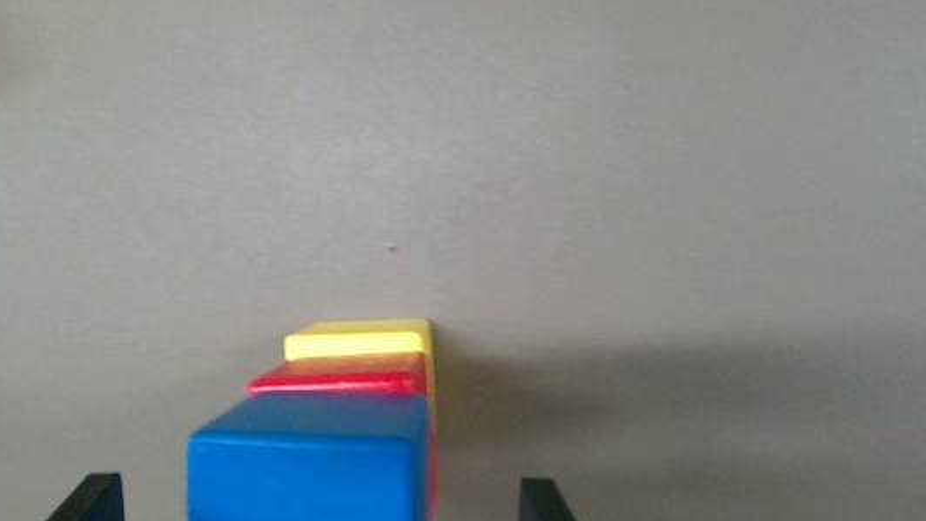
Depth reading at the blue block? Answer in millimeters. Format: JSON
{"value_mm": 139}
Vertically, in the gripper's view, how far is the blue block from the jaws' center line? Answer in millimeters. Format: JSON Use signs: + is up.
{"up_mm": 15}
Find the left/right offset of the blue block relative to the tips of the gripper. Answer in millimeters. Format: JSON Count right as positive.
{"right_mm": -3}
